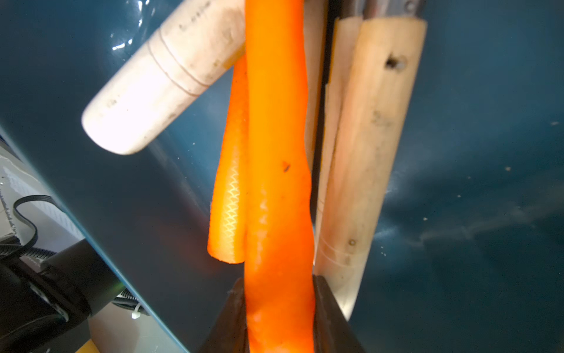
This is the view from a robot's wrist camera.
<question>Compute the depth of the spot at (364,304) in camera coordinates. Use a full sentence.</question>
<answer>The camera is separated from the spot at (364,304) by 115 mm.</answer>
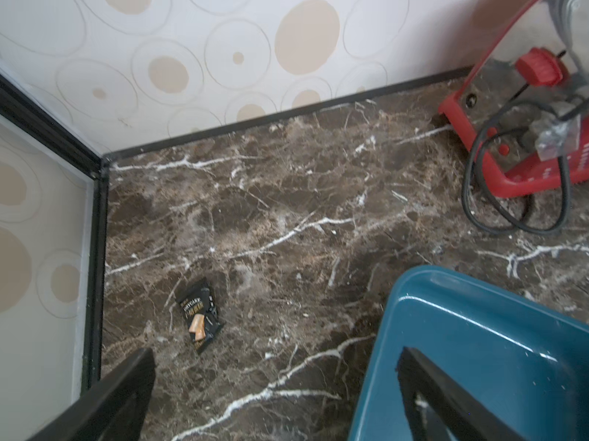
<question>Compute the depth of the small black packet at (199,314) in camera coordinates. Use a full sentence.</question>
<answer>The camera is separated from the small black packet at (199,314) by 321 mm.</answer>
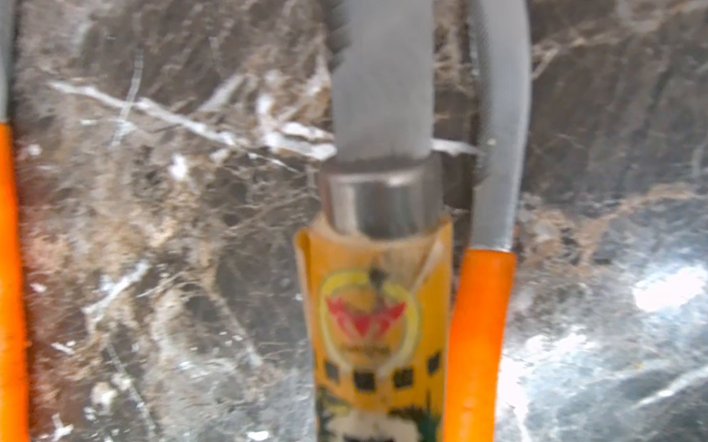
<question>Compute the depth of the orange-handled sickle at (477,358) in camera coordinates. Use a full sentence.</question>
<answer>The camera is separated from the orange-handled sickle at (477,358) by 135 mm.</answer>
